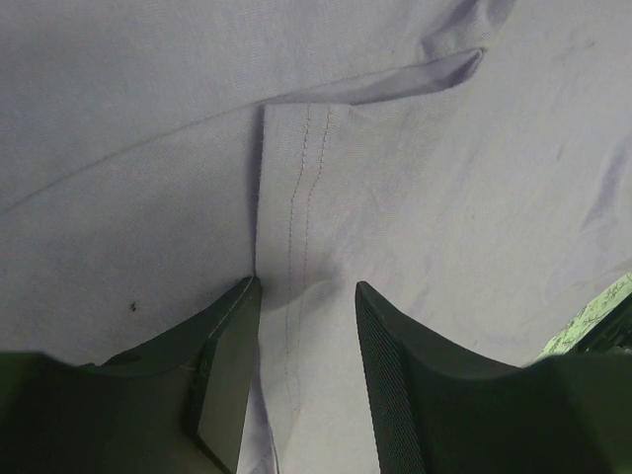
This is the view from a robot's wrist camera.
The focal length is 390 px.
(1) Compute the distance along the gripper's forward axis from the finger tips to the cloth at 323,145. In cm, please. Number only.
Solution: 3.1
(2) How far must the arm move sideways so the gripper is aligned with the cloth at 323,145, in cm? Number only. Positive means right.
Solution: +0.6
